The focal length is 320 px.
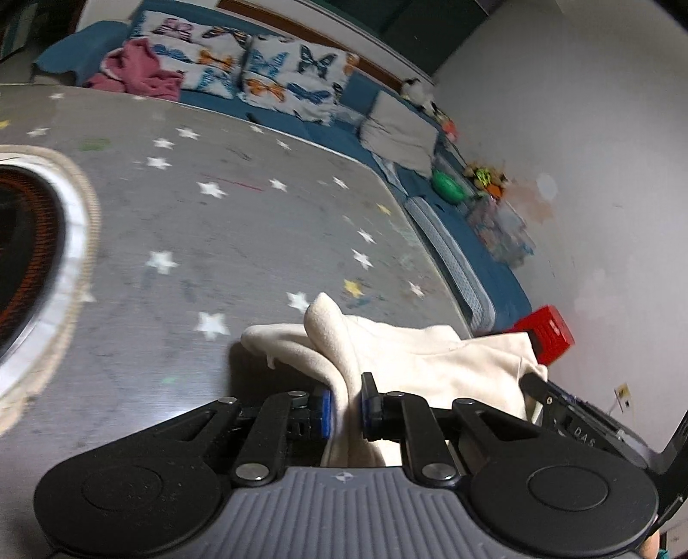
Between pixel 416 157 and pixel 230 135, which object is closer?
pixel 230 135

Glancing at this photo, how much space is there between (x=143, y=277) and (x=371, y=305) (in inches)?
9.03

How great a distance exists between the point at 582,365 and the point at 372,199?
1.81 m

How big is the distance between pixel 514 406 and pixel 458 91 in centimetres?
294.5

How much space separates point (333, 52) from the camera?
1364mm

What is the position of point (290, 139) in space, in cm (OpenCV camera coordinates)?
(-9.4, -28.1, 49.5)

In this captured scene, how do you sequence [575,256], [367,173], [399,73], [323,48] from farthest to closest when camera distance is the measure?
[399,73], [575,256], [323,48], [367,173]

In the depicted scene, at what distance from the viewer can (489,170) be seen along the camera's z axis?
2036 millimetres

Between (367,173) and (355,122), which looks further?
(355,122)

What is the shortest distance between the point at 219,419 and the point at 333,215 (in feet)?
1.21

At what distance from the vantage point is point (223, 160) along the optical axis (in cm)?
35.0

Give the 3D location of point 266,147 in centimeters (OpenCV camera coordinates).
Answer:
(-11.9, -23.3, 43.0)

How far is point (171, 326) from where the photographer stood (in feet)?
0.66

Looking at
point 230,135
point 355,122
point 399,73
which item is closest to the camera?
point 230,135

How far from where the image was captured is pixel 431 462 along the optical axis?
0.206 ft

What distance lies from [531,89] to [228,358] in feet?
8.89

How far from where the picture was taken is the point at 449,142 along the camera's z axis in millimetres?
2178

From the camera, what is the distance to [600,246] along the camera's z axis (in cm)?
146.6

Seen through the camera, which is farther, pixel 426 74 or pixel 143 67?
pixel 426 74

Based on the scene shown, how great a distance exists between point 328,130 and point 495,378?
1743 millimetres

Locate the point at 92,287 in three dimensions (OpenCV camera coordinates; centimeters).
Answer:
(-18.2, -1.2, 17.7)

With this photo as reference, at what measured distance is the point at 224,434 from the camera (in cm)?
7.6

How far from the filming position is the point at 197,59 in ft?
3.45
